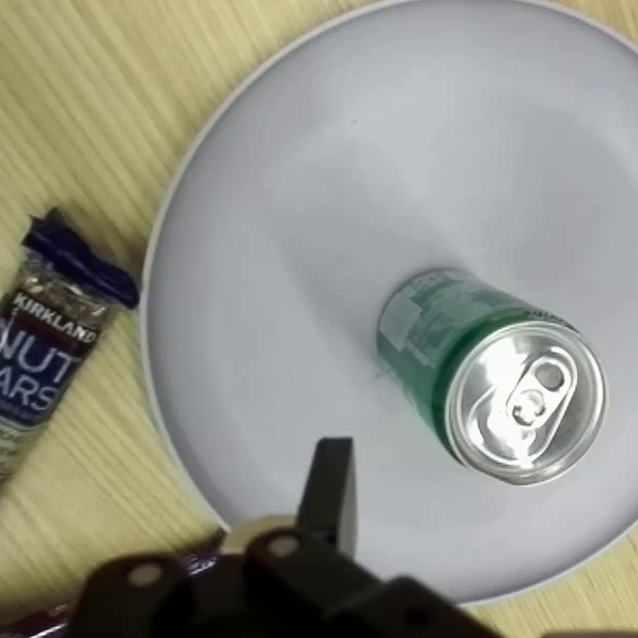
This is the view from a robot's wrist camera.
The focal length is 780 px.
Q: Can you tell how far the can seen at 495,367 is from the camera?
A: 24.0 cm.
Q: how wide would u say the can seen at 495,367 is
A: 5.3 cm.
